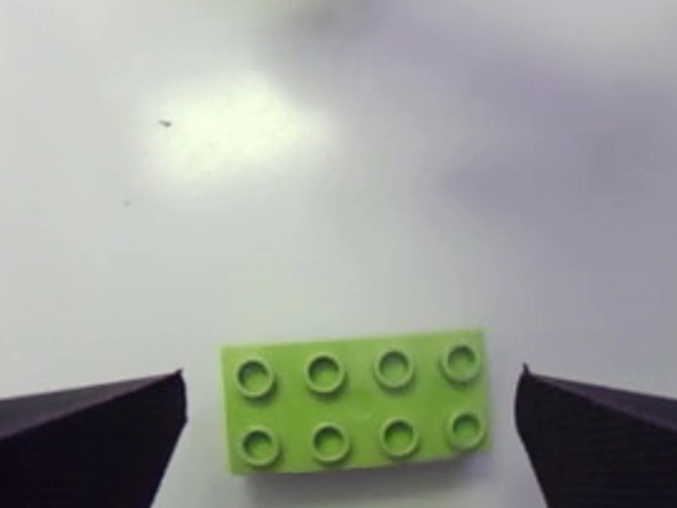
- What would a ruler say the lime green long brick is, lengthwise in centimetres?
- Approx. 6.1 cm
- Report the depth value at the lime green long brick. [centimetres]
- Approx. 12.8 cm
